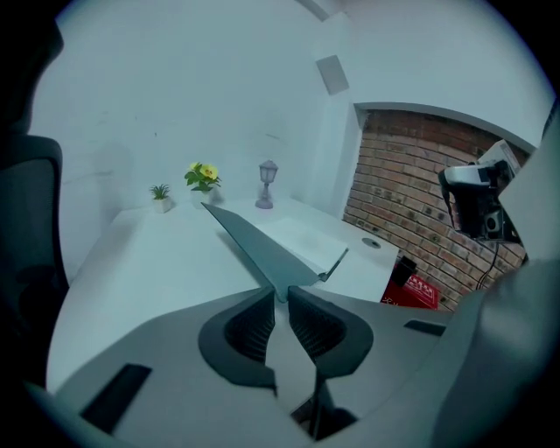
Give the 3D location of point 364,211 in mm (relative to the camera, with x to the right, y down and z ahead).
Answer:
(546, -71, 768)

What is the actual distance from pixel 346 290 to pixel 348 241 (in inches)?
7.97

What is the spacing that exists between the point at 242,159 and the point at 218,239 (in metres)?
0.376

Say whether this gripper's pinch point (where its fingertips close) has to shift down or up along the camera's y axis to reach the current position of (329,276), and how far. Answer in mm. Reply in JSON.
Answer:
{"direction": "down", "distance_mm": 46}

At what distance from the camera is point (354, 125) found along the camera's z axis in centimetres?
63.2

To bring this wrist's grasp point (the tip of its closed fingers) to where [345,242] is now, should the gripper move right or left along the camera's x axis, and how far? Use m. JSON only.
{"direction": "right", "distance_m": 0.179}

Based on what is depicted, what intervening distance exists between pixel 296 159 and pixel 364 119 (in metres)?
0.565

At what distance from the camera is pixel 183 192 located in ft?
1.352

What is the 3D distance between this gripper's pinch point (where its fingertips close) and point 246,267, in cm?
13.7

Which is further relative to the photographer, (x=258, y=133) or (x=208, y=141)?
(x=258, y=133)

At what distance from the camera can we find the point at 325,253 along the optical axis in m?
0.268

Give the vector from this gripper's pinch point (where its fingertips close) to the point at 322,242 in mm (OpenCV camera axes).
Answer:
(95, -4, 200)

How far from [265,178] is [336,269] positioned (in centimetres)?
38.0

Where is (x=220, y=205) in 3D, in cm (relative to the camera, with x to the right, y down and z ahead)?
(-22.5, -6.6, 47.9)

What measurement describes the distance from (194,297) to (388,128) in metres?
1.089

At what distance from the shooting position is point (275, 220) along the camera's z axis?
0.423 meters

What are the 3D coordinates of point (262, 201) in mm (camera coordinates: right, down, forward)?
(-70, -82, 515)

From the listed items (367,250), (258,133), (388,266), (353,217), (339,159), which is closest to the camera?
(388,266)

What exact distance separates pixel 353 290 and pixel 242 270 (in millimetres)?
195

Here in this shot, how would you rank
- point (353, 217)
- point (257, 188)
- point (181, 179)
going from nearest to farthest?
point (181, 179), point (257, 188), point (353, 217)

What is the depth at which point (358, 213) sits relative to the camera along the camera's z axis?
802 millimetres

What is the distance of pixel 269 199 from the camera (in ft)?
2.151

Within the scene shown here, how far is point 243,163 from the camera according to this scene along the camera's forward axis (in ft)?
1.702

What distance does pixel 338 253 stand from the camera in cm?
27.4

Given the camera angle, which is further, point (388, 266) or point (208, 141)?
point (208, 141)

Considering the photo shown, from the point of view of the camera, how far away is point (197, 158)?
40.3 centimetres
